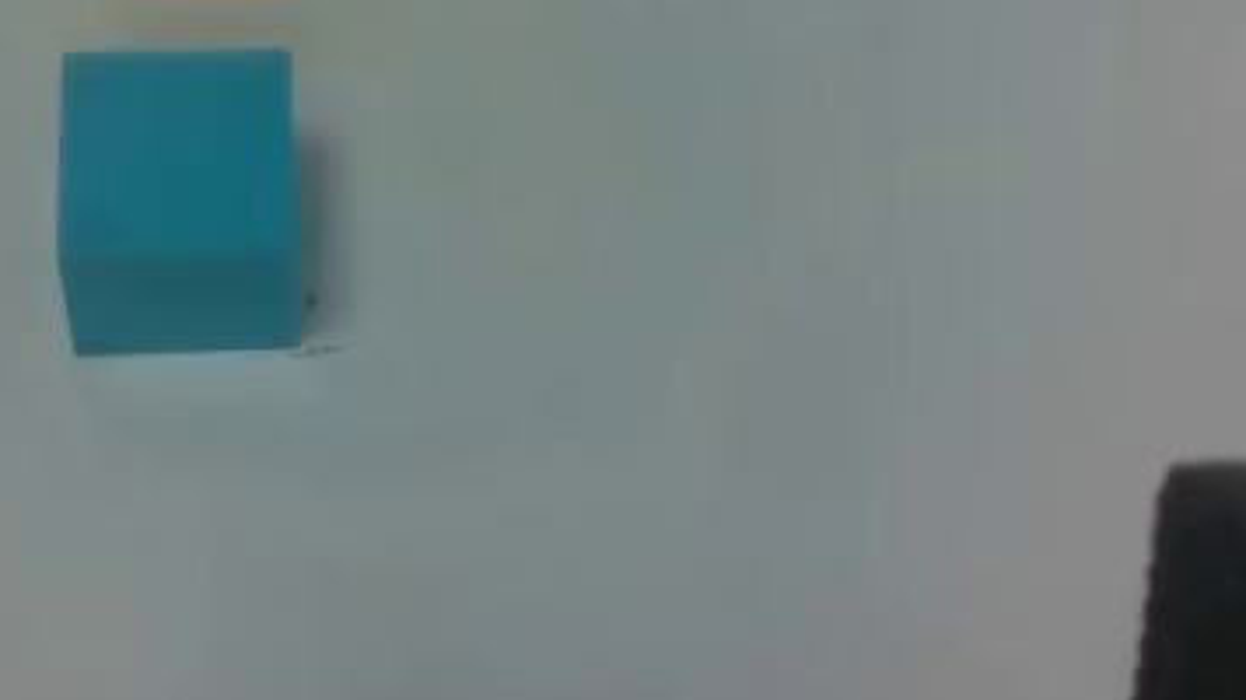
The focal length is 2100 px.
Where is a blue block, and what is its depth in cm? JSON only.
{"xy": [183, 208], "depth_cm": 35.8}
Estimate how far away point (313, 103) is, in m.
0.419
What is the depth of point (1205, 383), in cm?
38.0
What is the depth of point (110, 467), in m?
0.370
